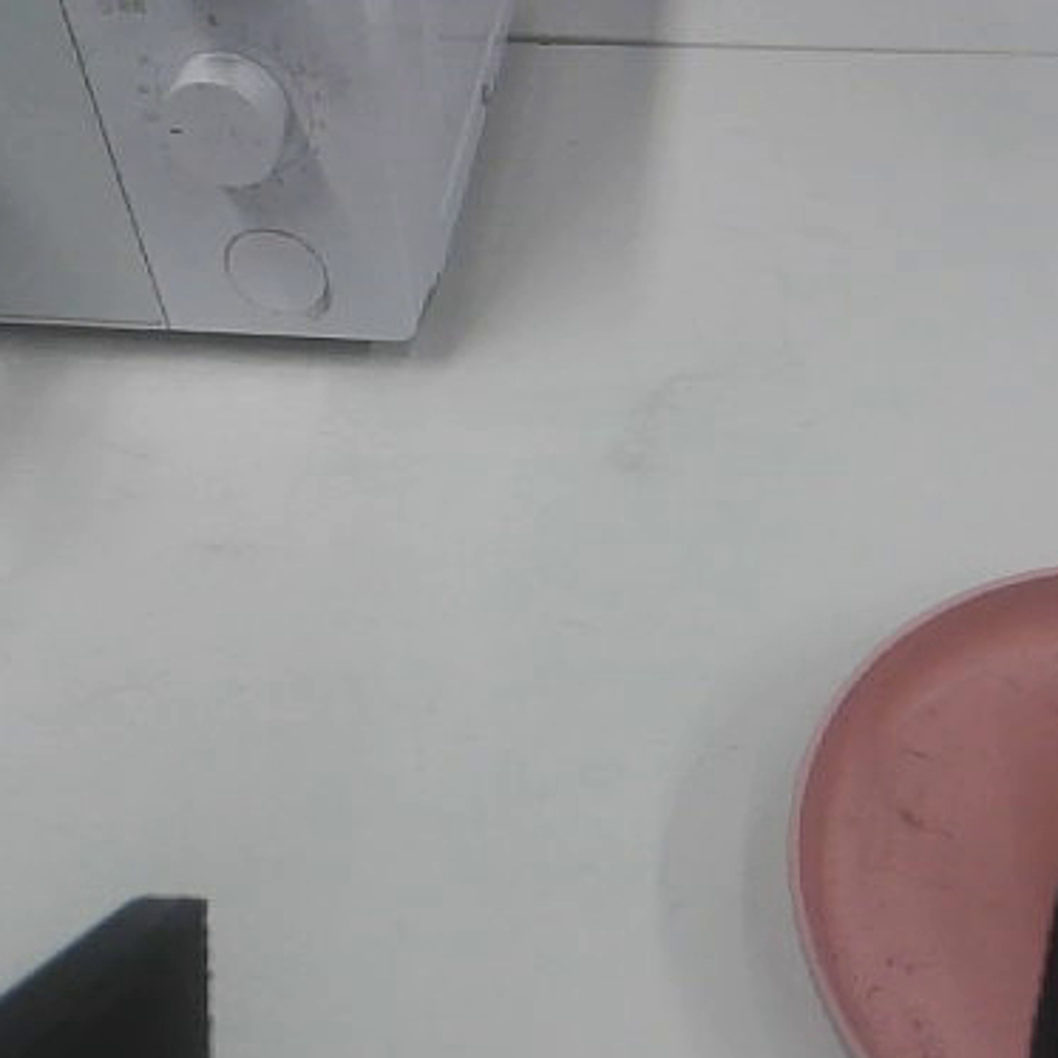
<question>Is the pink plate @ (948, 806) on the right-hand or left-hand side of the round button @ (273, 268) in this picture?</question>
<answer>right</answer>
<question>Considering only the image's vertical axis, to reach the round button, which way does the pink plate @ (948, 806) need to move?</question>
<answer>up</answer>
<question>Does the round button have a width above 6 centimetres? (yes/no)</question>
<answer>no</answer>
